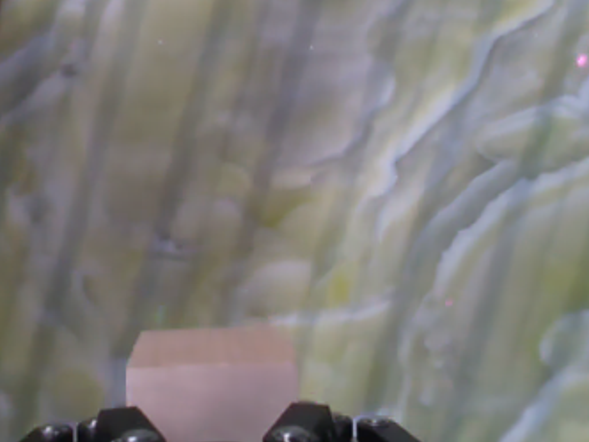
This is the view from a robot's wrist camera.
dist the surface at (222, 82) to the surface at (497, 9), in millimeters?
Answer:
About 132 millimeters apart.
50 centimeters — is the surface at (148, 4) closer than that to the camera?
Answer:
yes
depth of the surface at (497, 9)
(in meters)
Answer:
About 0.378 meters.
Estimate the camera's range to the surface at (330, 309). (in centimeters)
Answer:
About 38.7 centimeters.
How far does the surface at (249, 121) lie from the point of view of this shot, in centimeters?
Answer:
37.5 centimeters, roughly.
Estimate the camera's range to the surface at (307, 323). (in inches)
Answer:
It's about 15.2 inches away.
